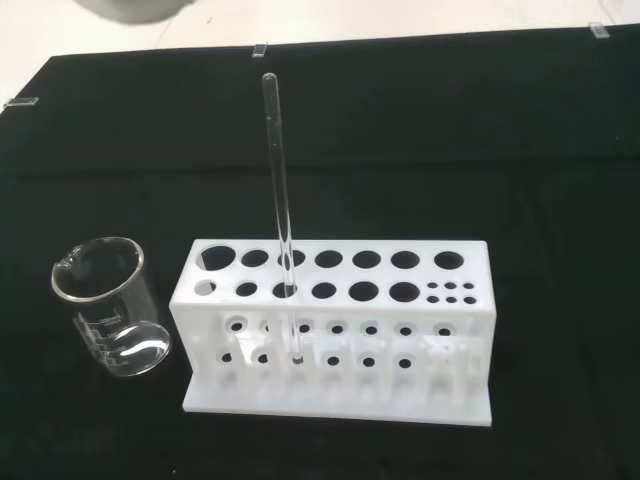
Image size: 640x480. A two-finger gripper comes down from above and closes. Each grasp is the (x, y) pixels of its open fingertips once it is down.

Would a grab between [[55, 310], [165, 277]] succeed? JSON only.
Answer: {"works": true}

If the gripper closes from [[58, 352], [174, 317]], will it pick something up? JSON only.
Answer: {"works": false, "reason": "slips"}

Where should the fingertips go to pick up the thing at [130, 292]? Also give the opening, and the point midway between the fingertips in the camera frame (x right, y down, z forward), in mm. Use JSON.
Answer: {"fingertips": [[51, 318], [164, 268]], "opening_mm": 90, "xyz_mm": [-167, 41, 481]}

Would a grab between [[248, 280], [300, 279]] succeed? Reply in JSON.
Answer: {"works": false, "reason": "too_narrow"}

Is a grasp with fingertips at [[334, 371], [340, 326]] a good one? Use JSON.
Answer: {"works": false, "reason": "finger_hits_object"}

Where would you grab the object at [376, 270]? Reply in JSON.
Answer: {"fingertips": [[289, 139], [295, 103]]}

